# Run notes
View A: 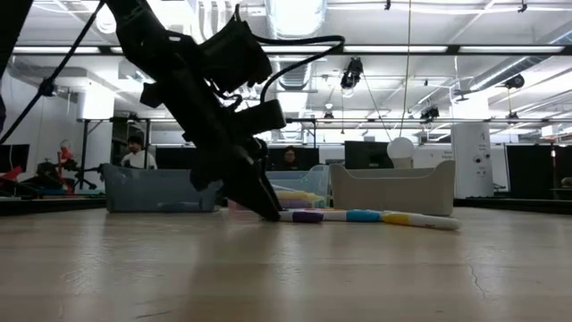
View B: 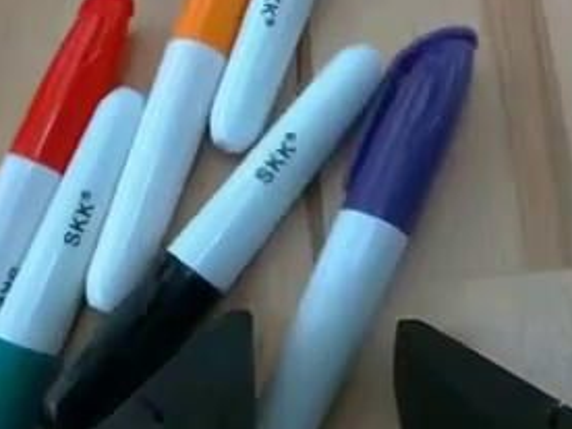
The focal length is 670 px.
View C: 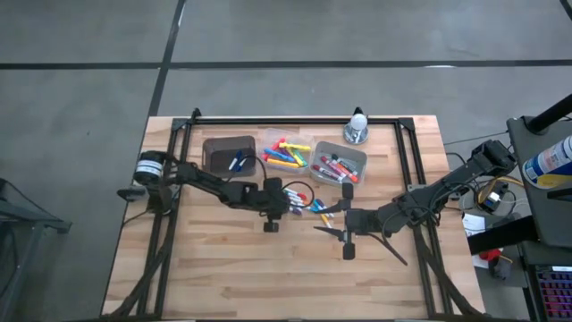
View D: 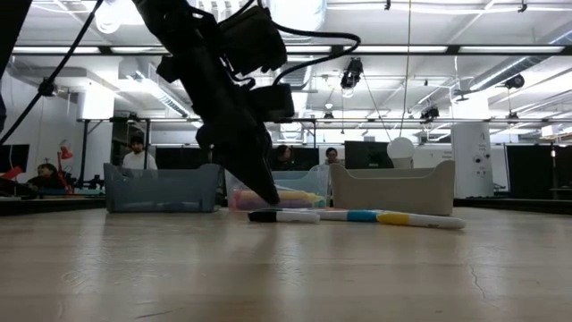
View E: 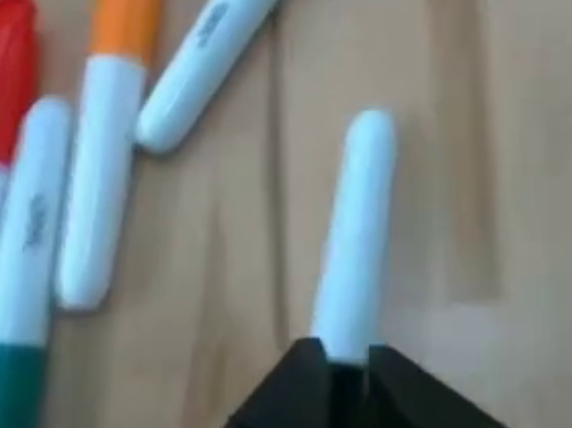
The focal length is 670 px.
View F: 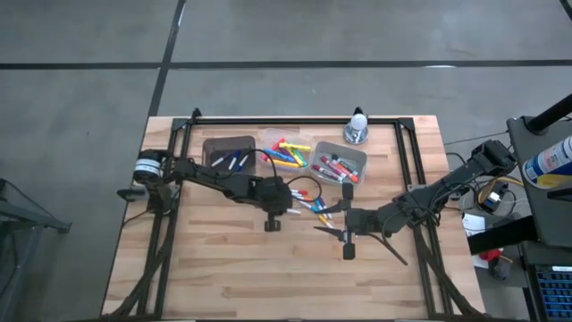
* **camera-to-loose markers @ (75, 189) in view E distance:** 4.9 in
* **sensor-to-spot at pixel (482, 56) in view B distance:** 4.8 in
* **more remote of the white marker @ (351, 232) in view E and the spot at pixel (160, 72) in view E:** the spot at pixel (160, 72) in view E
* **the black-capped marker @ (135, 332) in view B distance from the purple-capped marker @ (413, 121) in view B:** 2.2 in
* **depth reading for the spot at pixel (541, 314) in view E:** 5.0 in
